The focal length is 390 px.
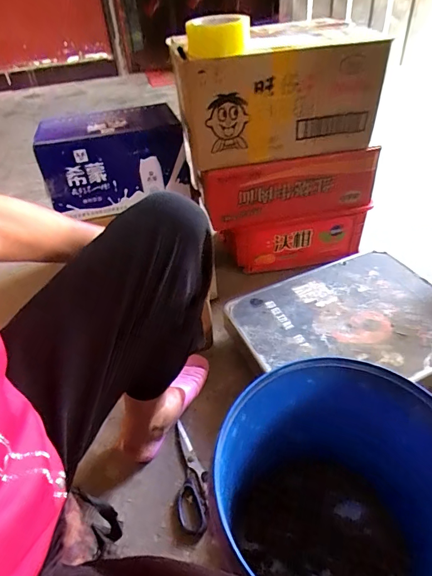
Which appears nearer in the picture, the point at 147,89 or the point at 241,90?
the point at 241,90

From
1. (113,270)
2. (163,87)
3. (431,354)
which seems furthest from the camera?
(163,87)

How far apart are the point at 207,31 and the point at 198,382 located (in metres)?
0.616

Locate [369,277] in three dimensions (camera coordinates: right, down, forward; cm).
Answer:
(32.4, -2.2, 81.5)

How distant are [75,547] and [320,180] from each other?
76.4 cm

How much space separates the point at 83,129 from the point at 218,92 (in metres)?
0.326

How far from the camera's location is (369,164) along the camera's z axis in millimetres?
852

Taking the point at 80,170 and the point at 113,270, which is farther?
the point at 80,170

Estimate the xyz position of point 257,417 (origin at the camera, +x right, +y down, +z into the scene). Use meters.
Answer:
(0.052, 0.161, 0.480)

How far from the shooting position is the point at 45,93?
2.397m

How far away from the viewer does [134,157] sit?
82.5 centimetres

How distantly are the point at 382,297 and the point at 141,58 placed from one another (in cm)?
248.2

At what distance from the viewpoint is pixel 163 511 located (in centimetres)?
59.4

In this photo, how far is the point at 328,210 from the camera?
89.9cm

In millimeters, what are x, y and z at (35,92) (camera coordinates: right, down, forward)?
(-1141, -1235, 2436)

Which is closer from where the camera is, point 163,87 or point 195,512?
point 195,512

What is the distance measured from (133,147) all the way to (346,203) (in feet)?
1.607

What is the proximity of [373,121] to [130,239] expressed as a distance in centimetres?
60.7

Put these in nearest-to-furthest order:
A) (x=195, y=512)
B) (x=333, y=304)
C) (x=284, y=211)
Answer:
(x=195, y=512) → (x=333, y=304) → (x=284, y=211)

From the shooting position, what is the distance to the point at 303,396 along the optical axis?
51.8 centimetres

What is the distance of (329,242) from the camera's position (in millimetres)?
979

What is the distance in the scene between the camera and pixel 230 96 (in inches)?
27.04

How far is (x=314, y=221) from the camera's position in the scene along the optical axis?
918mm
